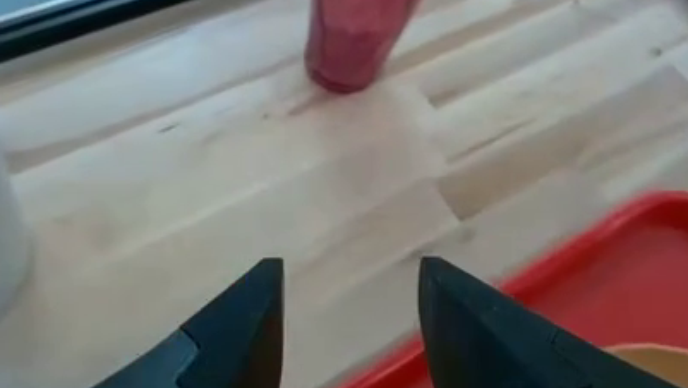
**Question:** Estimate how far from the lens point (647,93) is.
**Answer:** 51.8 centimeters

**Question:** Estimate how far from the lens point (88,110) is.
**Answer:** 39.8 centimeters

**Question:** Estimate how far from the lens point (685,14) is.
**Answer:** 57.8 centimeters

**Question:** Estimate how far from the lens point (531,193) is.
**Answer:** 44.5 centimeters

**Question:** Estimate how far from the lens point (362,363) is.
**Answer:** 36.0 centimeters

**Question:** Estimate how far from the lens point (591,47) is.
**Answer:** 53.1 centimeters

